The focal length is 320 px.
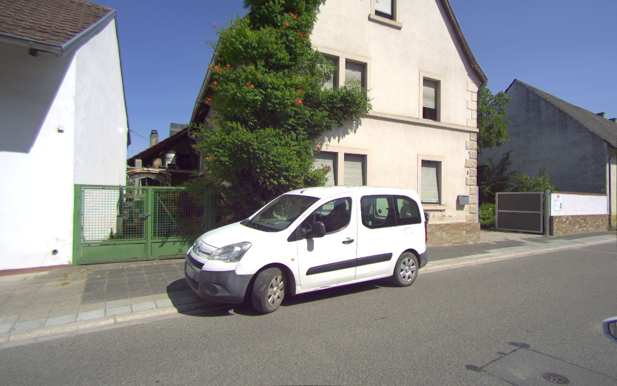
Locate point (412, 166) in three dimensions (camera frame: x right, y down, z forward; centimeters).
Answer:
(329, -91, 1024)

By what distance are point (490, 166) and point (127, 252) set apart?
2373 cm

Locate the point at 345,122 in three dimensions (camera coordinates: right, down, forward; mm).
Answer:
(1002, -2030, 9210)

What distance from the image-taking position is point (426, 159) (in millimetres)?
10675

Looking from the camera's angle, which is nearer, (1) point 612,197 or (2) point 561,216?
(2) point 561,216

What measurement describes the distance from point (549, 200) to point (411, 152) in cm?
878

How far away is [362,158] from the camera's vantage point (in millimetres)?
9523

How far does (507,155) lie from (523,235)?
1143cm

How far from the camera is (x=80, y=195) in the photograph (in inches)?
258

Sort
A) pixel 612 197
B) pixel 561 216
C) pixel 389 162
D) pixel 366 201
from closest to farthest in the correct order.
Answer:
pixel 366 201, pixel 389 162, pixel 561 216, pixel 612 197

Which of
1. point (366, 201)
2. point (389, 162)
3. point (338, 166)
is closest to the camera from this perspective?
point (366, 201)

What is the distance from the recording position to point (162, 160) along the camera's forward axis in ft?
57.2

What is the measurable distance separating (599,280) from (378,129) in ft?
20.0

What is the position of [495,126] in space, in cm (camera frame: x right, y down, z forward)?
(1092, -392, 1873)

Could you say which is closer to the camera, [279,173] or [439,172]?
[279,173]

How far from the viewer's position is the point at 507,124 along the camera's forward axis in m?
22.4

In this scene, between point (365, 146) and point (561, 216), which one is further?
point (561, 216)

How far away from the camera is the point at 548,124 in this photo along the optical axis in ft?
66.1

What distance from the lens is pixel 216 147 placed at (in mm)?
6926

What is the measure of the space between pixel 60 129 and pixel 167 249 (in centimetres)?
311

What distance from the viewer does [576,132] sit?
18.8 metres

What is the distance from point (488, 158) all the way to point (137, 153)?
23.1m

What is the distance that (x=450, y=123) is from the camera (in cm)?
1096
